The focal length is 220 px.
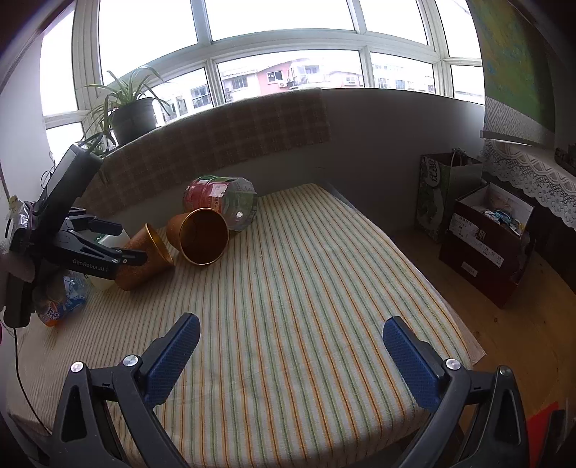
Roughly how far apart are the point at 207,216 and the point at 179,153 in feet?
0.701

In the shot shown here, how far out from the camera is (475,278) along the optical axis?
0.420 metres

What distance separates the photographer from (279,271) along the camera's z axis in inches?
9.74

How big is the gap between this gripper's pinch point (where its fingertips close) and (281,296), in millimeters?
89

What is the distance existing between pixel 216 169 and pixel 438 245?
64.5 centimetres

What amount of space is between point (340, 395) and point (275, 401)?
47 millimetres

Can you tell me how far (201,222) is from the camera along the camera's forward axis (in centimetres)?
28.5

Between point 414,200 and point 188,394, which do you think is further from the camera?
point 414,200

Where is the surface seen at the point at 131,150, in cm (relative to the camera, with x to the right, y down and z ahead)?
(-32.7, -20.7, 33.7)

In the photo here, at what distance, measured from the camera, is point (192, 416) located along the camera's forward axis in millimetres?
127

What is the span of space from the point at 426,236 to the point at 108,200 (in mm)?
890

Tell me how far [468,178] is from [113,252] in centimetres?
77.7

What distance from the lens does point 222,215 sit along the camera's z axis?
0.949 ft

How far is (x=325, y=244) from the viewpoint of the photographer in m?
0.272

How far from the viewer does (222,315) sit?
20.9cm

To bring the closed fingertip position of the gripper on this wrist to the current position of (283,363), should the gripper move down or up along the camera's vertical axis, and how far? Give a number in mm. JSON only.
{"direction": "down", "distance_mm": 53}

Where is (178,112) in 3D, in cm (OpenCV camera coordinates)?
(-60.1, -74.9, 91.4)

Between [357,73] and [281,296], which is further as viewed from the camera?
[357,73]

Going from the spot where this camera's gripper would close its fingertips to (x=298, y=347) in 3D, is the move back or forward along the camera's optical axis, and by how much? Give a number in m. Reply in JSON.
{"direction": "forward", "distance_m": 0.041}

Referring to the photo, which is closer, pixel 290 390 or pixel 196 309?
pixel 290 390

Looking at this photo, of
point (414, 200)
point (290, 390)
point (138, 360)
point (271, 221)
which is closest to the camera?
point (138, 360)

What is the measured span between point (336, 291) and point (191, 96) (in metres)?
1.221

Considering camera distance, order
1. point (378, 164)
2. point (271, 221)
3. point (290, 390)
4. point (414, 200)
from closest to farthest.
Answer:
1. point (290, 390)
2. point (271, 221)
3. point (378, 164)
4. point (414, 200)

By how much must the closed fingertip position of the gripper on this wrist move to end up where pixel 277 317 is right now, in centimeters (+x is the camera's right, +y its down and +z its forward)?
(-1.3, 2.4, 6.8)

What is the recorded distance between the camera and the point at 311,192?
1.290 ft

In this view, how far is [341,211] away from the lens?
32.2cm

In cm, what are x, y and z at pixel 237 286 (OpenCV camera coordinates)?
(-5.7, 3.9, 23.8)
